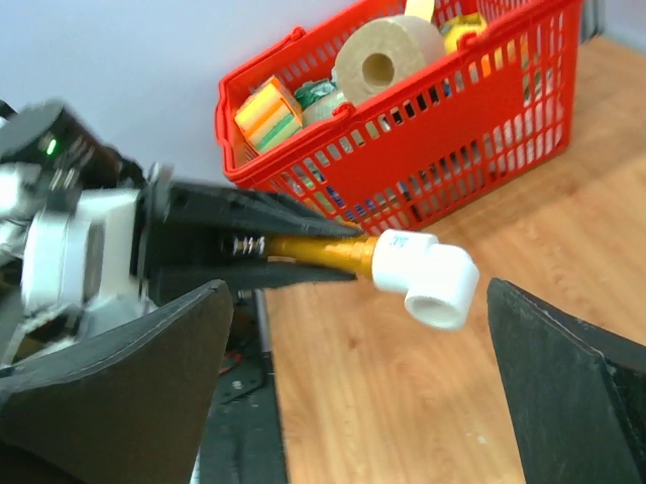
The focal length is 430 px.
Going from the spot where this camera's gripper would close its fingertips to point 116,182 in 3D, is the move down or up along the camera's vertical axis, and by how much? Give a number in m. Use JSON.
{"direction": "up", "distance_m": 0.057}

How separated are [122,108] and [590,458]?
2.566ft

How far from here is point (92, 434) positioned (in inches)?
3.07

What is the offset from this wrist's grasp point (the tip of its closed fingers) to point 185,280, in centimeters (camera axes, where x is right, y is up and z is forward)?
(-8.5, -0.5, 10.6)

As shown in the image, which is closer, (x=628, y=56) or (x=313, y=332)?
(x=313, y=332)

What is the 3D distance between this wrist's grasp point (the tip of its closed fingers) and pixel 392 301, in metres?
0.433

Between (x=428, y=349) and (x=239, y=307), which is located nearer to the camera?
(x=428, y=349)

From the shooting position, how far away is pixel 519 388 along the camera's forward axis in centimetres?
11.6

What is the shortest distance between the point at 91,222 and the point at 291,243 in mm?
115

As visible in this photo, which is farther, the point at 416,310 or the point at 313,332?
the point at 313,332

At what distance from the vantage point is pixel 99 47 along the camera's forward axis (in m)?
0.657

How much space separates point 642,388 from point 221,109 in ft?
2.040

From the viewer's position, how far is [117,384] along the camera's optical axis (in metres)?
0.085

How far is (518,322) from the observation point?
0.116 meters

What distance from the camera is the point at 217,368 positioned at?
0.468 feet

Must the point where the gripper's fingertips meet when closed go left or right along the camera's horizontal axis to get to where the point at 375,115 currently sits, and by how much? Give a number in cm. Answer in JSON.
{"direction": "right", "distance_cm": 5.0}

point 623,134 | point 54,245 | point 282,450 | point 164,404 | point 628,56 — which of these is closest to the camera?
point 164,404

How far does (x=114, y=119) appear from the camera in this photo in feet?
2.383

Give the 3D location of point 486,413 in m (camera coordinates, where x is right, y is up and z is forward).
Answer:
(0.165, -0.174, 0.424)

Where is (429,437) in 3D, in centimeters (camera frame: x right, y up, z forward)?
(11.0, -20.1, 43.8)

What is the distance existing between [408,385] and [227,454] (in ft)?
0.780

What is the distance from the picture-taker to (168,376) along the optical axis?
105mm

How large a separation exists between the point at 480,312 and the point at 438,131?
220 mm

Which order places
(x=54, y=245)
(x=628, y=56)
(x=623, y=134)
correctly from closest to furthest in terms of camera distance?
(x=54, y=245), (x=623, y=134), (x=628, y=56)

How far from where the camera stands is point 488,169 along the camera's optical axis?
0.569m

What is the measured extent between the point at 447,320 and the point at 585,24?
2.508ft

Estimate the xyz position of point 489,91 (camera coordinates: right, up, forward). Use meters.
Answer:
(0.191, 0.173, 0.479)
